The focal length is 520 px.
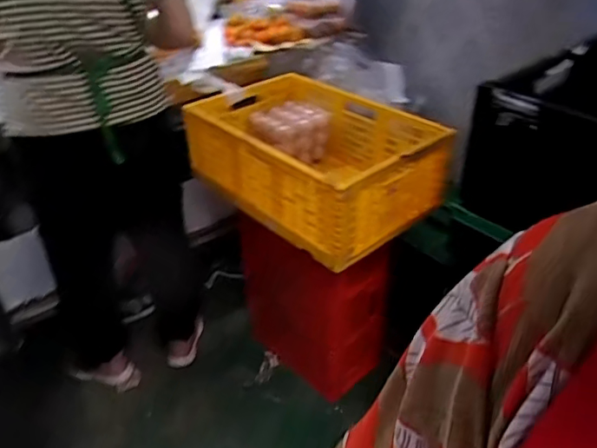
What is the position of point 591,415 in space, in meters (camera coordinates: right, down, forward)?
(0.099, 0.064, 0.176)

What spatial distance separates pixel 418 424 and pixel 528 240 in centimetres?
10.2

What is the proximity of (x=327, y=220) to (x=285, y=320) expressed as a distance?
0.477 m

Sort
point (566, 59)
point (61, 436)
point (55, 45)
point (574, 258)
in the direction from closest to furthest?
point (574, 258), point (566, 59), point (55, 45), point (61, 436)

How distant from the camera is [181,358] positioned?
1.671 metres

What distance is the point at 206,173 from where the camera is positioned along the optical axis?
136.4 cm

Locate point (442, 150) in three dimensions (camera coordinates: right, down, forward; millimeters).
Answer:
(333, -169, 1197)

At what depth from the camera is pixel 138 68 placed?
1127 mm

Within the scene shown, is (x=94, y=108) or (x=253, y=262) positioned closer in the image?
(x=94, y=108)

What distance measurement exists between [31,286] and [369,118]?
3.706 ft

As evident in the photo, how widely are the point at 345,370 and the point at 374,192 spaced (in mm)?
621

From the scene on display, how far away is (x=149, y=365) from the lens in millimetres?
1834

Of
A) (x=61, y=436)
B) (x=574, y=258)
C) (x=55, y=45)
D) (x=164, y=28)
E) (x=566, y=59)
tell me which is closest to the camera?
(x=574, y=258)

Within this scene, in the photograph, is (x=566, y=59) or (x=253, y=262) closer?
(x=566, y=59)

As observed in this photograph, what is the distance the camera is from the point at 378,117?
4.476 ft

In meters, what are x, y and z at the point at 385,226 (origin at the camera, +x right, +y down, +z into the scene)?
(0.202, 0.005, 1.202)

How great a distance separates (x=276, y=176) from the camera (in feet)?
3.950

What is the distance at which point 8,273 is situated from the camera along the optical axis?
1528mm

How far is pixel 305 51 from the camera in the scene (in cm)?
157.4

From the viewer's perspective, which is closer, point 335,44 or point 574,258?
point 574,258

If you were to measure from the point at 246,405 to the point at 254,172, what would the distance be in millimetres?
746

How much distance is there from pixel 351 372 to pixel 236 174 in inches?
25.99

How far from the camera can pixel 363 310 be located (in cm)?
145.3
